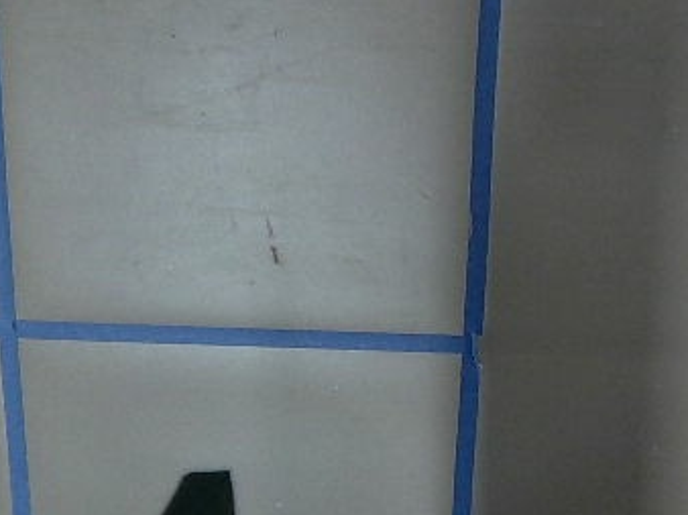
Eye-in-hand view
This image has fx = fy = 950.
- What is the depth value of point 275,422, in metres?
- 0.523 metres
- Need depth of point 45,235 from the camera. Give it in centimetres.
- 50.2 centimetres
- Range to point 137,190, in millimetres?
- 489 millimetres
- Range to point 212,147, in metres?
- 0.478 metres
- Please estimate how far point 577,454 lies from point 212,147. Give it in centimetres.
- 25.1 centimetres
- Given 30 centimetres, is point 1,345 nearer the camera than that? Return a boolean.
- false
